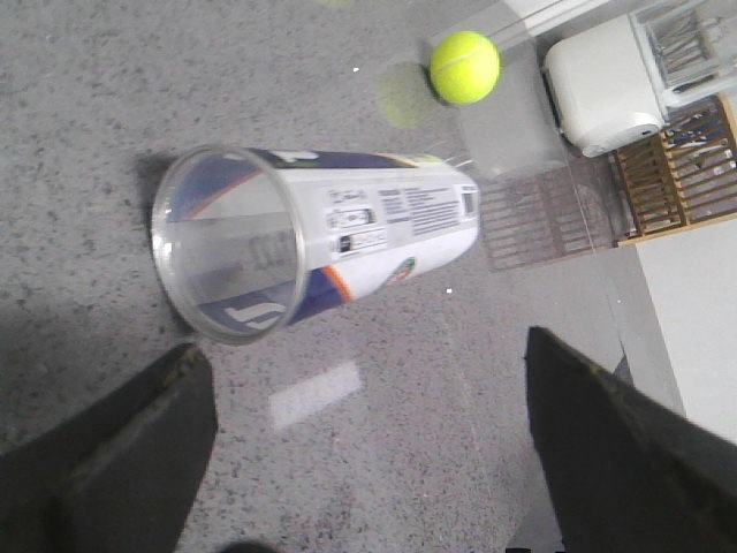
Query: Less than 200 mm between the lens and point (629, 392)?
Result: Yes
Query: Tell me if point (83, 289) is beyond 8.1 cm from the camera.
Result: Yes
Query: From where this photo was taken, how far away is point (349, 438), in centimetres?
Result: 30.2 cm
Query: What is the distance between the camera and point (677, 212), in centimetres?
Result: 114.2 cm
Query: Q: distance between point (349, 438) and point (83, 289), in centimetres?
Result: 16.1 cm
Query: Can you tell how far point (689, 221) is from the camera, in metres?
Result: 1.121 m
